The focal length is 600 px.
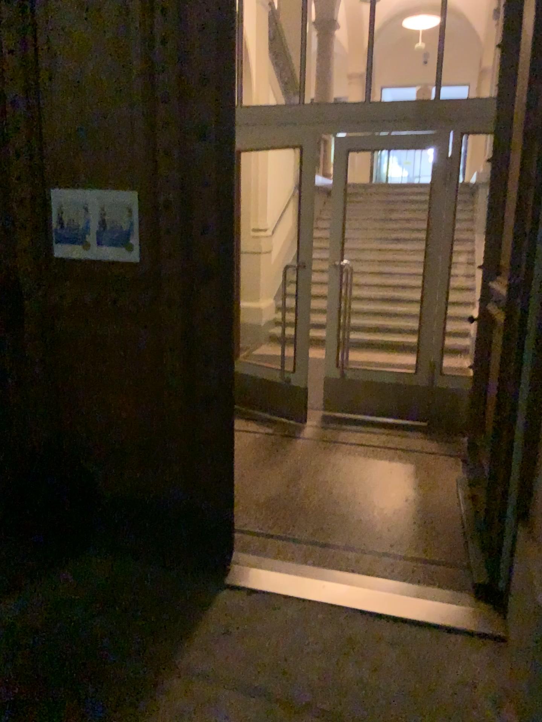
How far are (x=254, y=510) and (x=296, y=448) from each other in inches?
39.1

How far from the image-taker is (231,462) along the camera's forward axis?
9.80 ft

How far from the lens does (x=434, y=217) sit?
4.47 metres

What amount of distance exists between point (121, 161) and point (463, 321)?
3.01 meters

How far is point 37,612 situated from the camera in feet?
8.14

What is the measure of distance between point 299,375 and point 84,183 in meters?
2.62

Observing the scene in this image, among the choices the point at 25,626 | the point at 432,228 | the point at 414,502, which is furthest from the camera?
the point at 432,228

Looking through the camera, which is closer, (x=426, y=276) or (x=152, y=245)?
(x=152, y=245)

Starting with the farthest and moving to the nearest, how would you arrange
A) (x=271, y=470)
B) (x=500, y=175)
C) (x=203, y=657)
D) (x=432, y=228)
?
1. (x=432, y=228)
2. (x=271, y=470)
3. (x=500, y=175)
4. (x=203, y=657)

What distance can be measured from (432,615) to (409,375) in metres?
2.56

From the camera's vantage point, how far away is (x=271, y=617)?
96.3 inches

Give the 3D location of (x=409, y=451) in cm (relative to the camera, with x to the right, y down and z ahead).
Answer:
(100, 70, 432)

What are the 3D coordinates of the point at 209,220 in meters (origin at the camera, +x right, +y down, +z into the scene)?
(-0.25, -0.54, 2.46)

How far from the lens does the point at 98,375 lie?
9.22ft

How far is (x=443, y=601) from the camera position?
2.56 metres

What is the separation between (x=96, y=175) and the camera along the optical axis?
260cm

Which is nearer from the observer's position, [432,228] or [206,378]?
[206,378]

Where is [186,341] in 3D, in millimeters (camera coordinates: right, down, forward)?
(-361, -51, 2609)

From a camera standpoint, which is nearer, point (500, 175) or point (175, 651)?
point (175, 651)

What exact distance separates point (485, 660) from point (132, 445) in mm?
1713

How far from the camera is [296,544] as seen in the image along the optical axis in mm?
3029

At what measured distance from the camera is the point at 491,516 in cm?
258

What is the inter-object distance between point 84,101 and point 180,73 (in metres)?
0.46
